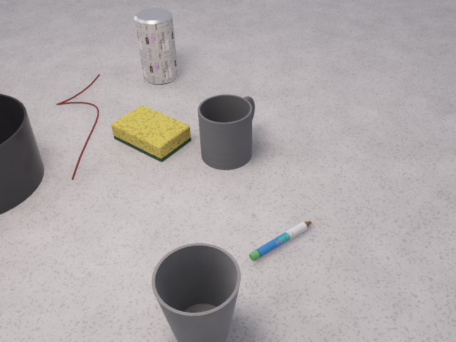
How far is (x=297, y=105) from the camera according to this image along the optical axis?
804 millimetres

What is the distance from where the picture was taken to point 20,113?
67.0cm

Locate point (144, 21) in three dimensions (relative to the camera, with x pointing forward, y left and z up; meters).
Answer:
(0.795, 0.140, 0.251)

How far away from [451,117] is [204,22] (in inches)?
23.11

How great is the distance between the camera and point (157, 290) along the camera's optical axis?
43.1cm

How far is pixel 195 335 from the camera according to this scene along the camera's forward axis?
43.1 cm

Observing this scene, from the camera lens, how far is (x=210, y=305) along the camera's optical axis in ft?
1.637

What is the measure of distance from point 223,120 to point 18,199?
30.6 centimetres

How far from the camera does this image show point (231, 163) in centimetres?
67.0

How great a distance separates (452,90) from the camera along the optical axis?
0.828 m

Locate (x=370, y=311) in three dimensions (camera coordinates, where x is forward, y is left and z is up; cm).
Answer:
(49.3, -14.8, -14.7)

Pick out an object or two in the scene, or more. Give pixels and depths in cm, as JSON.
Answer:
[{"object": "mug", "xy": [226, 137], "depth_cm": 63.9}, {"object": "cup", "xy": [197, 291], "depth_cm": 49.1}]

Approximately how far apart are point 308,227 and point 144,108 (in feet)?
1.100

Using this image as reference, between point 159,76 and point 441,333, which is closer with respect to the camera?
point 441,333

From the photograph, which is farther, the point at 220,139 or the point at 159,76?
the point at 159,76

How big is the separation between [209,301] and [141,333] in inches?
2.99

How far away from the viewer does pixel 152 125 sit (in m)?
0.718
